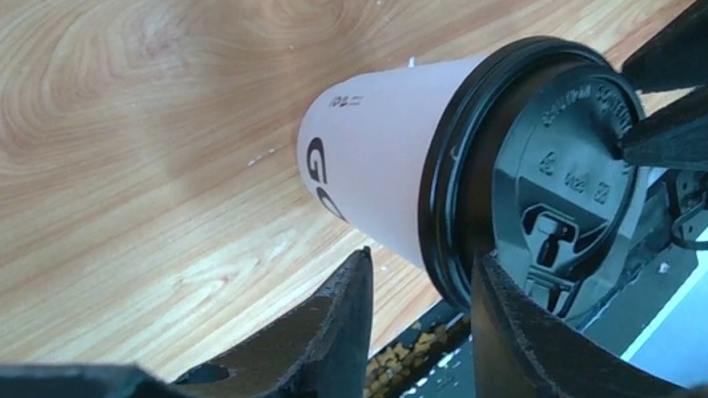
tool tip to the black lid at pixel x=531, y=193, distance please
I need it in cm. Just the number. 3.6
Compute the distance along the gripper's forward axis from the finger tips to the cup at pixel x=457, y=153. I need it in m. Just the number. 0.020
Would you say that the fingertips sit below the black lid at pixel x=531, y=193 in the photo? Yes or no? yes
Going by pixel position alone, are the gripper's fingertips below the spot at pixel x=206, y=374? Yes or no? no
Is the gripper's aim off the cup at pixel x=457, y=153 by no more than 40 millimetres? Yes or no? yes
